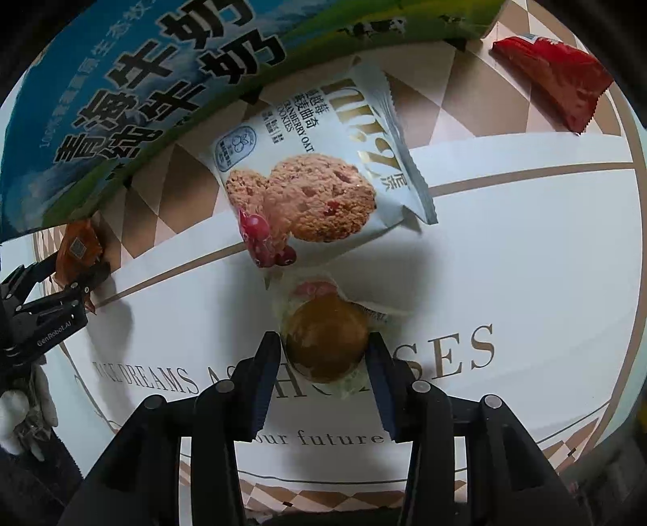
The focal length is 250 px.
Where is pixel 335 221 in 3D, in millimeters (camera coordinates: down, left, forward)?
(-23, -6, 107)

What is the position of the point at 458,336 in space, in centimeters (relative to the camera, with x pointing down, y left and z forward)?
(3.4, -7.5, 12.0)

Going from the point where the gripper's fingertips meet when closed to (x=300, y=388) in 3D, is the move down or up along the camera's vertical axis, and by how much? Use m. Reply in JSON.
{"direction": "down", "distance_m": 0.037}

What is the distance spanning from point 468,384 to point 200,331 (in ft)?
0.601

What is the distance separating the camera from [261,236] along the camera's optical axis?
0.371ft

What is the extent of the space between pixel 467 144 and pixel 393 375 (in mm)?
110

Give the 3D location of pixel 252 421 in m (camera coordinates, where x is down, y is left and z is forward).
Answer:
(0.042, 0.020, 0.061)

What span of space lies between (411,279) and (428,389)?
63 millimetres

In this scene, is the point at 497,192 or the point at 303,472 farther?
the point at 303,472

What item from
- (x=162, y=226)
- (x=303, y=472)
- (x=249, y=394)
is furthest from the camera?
(x=303, y=472)

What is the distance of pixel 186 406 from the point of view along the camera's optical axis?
63 mm

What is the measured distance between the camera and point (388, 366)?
0.275 feet

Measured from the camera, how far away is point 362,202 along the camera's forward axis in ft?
0.329

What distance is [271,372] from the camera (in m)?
0.094

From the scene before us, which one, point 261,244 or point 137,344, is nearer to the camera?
point 261,244

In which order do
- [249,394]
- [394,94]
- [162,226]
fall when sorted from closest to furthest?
[249,394], [394,94], [162,226]

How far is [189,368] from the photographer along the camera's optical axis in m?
0.175

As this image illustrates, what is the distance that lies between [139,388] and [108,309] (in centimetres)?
10.0

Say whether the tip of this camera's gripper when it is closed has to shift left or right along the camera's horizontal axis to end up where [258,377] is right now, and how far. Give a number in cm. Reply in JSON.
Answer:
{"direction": "left", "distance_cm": 2.3}

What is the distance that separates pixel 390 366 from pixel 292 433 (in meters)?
0.132

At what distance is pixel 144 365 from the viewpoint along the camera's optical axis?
0.643ft

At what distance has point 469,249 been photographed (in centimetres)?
10.8

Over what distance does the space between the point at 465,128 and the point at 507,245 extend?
0.206 feet

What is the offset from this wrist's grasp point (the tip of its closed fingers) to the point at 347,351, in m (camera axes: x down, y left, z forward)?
(-0.005, -0.009, -0.028)

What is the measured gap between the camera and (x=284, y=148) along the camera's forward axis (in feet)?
0.351

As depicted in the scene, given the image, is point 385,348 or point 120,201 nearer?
point 385,348

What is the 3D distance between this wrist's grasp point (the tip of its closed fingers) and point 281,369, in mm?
41
